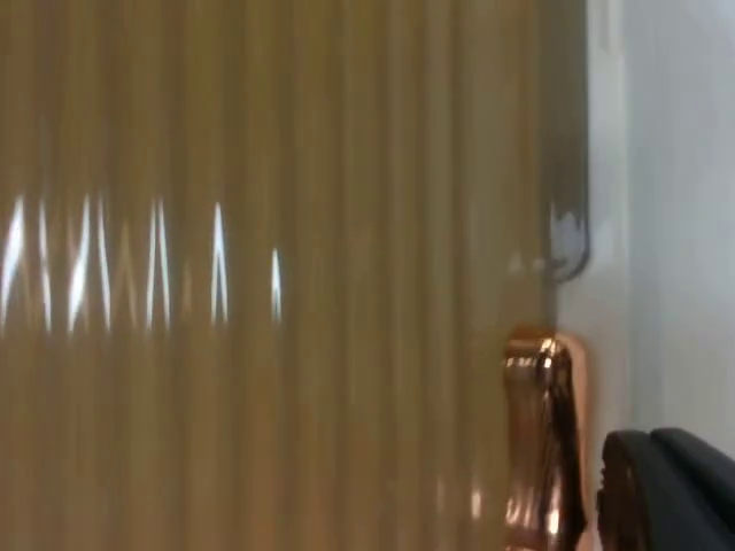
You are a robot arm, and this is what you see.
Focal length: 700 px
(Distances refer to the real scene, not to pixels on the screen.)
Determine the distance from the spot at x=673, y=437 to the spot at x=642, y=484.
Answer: approx. 1.6 cm
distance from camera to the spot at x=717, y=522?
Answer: approx. 8.6 cm
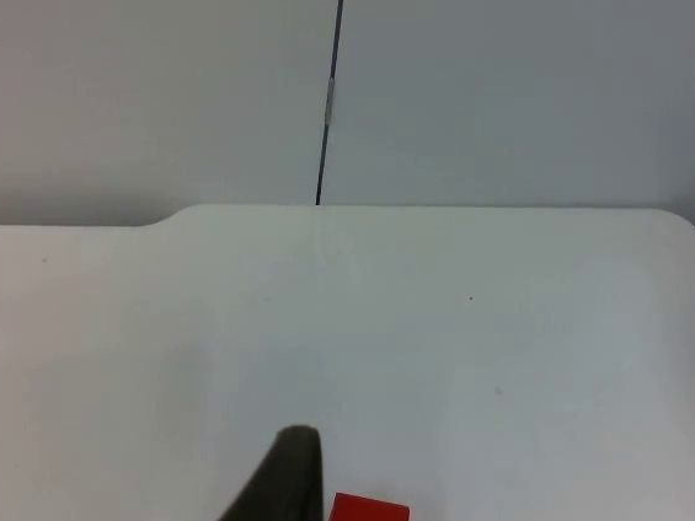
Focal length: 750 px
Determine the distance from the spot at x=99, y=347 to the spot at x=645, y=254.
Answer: approx. 49.8 cm
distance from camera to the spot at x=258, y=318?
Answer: approx. 61.7 cm
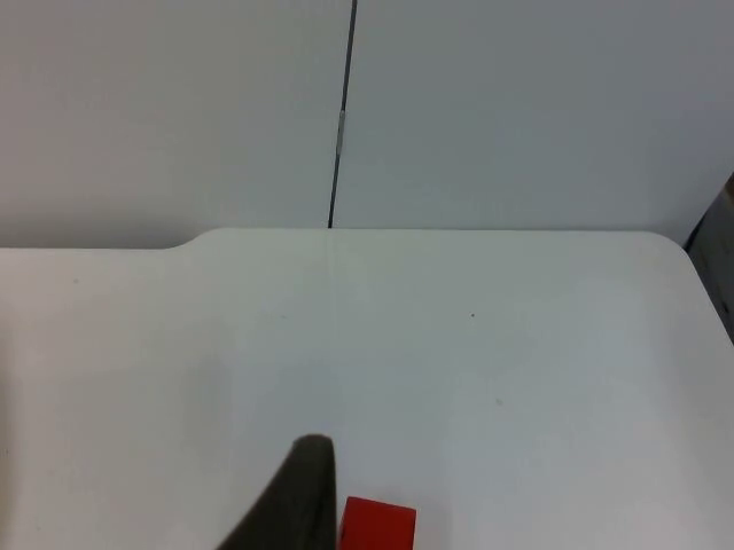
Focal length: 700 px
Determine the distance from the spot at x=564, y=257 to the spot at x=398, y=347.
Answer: approx. 22.0 cm
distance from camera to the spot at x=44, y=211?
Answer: approx. 64.8 cm
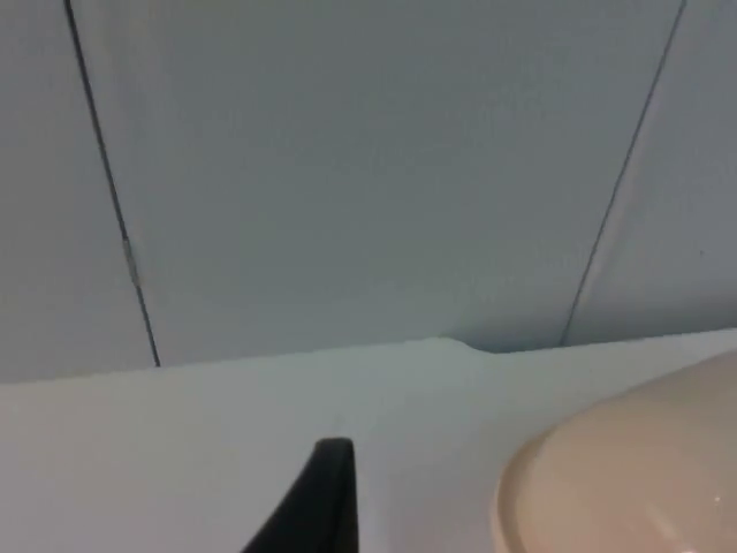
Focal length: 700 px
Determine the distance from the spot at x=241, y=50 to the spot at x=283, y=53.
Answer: approx. 2.7 cm
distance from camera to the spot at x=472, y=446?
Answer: approx. 59.5 cm
